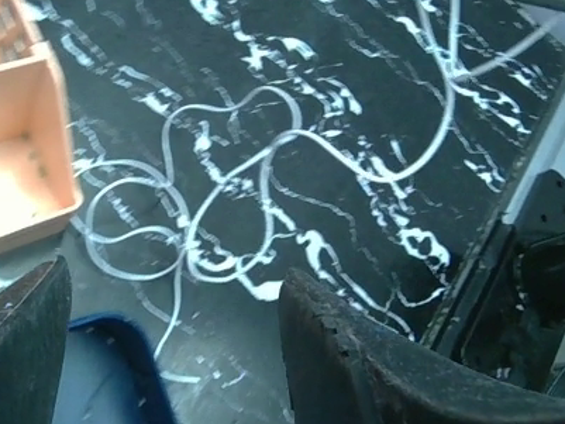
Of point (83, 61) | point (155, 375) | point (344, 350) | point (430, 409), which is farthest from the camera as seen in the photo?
point (83, 61)

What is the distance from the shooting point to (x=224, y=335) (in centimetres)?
36.2

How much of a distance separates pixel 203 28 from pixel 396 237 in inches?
7.84

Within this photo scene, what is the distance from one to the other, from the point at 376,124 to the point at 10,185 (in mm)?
270

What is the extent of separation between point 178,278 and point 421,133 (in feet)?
0.770

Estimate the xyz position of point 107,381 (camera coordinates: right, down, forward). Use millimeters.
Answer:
(-94, 91, 318)

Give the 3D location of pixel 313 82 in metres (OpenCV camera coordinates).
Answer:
(0.021, -0.094, 0.454)

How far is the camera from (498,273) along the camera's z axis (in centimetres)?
47.1

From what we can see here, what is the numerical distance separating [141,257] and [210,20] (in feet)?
0.593

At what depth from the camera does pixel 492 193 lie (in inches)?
19.95

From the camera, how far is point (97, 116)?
36.4cm

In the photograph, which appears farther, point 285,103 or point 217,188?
point 285,103

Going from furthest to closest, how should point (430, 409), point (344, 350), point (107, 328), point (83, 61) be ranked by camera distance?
point (83, 61) > point (107, 328) > point (344, 350) > point (430, 409)

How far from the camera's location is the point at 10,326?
98 mm

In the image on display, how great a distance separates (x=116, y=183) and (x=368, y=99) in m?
0.213

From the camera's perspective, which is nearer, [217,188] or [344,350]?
[344,350]

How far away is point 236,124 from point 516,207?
24.1 centimetres

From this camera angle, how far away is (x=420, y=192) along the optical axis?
1.546 feet

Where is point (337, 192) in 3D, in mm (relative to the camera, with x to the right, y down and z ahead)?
(36, -14, 434)

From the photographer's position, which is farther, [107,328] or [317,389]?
[107,328]

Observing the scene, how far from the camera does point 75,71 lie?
14.34 inches

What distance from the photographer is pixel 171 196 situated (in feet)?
1.219

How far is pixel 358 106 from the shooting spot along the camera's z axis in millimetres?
467
